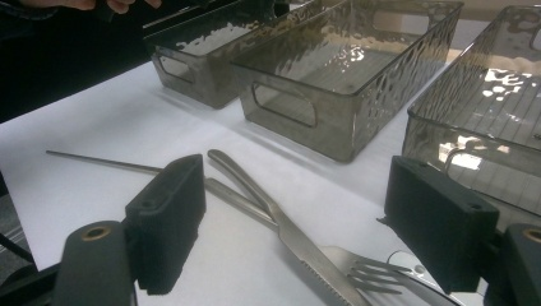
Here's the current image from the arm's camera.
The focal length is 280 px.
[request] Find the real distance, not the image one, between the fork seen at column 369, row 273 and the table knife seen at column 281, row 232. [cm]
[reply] 6.7
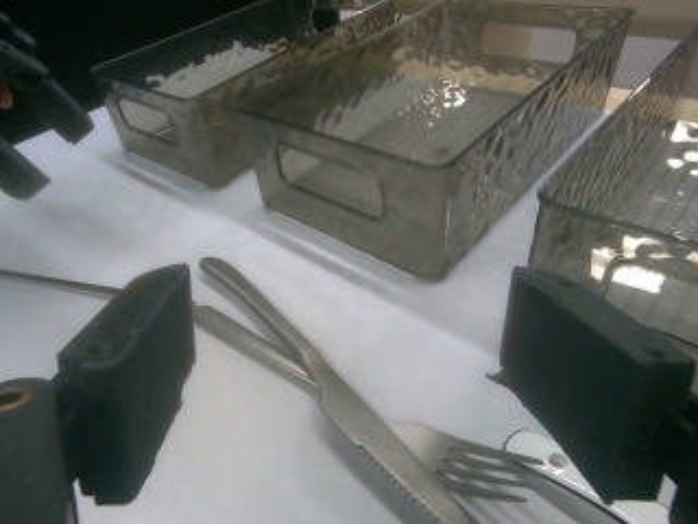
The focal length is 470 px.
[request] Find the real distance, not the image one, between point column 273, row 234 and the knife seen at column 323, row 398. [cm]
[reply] 14.3
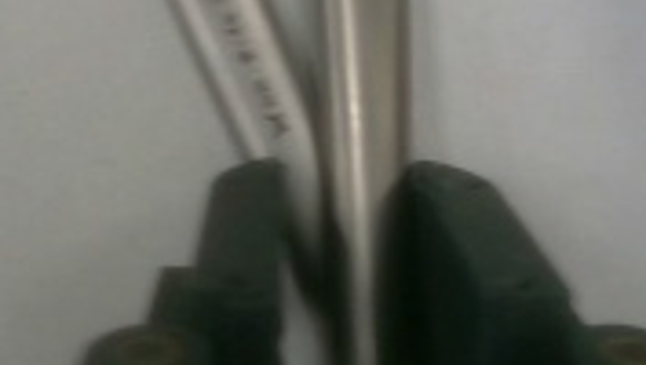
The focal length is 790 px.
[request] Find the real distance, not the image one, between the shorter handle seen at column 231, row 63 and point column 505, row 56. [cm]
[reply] 3.8
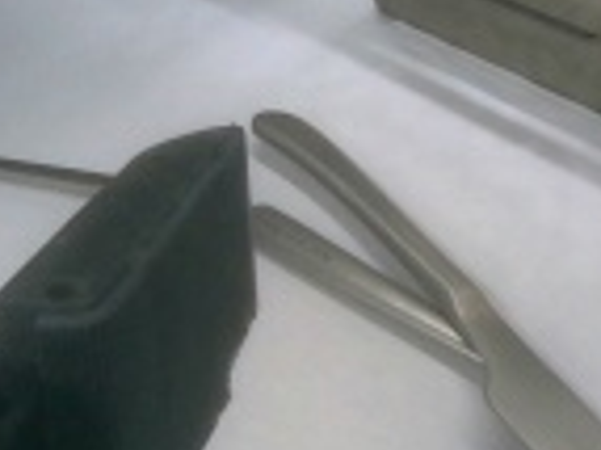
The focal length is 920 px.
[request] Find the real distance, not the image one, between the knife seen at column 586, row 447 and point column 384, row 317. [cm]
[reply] 7.0
